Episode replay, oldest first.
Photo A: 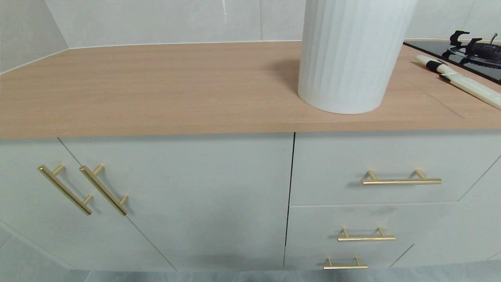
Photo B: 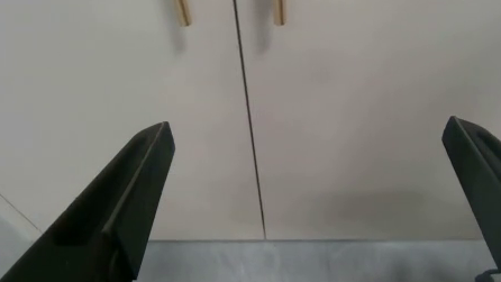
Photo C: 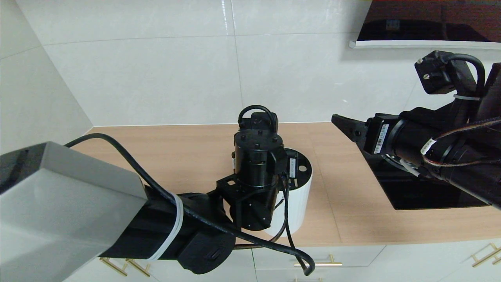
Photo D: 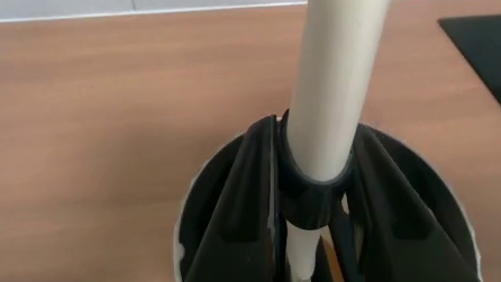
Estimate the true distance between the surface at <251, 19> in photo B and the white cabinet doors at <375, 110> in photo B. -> 17.8 cm.
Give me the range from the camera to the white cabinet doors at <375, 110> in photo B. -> 40.5 cm.
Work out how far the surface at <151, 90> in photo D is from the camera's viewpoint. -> 50.9 cm.
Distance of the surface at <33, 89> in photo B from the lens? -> 40.4 cm.
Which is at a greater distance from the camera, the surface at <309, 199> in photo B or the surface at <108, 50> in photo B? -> The surface at <309, 199> in photo B.
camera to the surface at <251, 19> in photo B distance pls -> 32.6 cm.
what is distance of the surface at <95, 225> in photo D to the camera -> 38.3 cm.
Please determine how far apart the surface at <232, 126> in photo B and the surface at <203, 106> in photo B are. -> 4.4 cm.
